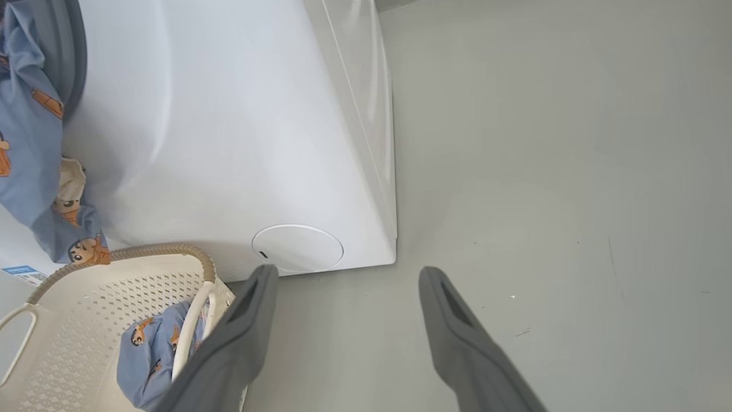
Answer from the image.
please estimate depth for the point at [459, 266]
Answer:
43.1 cm
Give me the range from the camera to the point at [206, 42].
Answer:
21.8 cm
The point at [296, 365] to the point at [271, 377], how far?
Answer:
3.4 cm
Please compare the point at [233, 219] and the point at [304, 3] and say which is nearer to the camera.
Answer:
the point at [304, 3]
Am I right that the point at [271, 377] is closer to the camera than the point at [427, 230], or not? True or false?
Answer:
true
